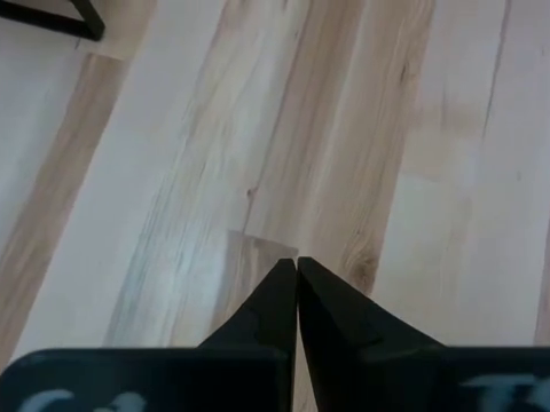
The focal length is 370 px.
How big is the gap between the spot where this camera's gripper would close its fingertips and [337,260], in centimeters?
10.0

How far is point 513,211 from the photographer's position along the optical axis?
0.21 m

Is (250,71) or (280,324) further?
(250,71)

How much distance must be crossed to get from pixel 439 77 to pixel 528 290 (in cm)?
13.3

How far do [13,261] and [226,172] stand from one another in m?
0.13

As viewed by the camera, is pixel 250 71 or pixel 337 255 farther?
pixel 250 71

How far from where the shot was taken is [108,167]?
0.21 m

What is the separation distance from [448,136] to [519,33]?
0.09 meters

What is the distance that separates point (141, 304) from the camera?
0.20 m

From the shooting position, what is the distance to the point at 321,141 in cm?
22.1

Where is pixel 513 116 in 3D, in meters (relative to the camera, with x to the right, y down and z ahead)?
(0.144, -0.054, 0.227)

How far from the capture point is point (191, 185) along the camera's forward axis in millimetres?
213

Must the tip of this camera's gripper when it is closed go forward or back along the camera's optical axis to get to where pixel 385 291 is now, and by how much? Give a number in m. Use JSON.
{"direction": "forward", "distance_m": 0.093}

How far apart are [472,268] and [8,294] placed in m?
0.26

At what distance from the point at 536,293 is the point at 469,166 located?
0.255ft

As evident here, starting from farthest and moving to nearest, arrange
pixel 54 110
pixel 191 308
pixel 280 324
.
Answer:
pixel 54 110 > pixel 191 308 > pixel 280 324

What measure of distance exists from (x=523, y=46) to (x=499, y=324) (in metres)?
0.17

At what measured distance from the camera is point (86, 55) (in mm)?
231

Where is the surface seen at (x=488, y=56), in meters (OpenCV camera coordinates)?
(0.134, -0.094, 0.236)

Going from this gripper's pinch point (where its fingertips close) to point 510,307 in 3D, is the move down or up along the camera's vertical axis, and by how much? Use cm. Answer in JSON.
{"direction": "down", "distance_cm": 3.4}

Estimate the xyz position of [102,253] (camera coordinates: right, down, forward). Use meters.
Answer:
(-0.096, 0.027, 0.203)

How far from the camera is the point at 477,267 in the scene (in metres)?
0.21

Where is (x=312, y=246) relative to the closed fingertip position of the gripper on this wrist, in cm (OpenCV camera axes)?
(1.4, 0.2, 9.7)

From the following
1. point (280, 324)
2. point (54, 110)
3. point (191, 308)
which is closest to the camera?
point (280, 324)

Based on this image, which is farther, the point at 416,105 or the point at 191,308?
the point at 416,105

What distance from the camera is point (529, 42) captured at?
0.784ft

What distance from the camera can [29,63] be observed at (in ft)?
0.75
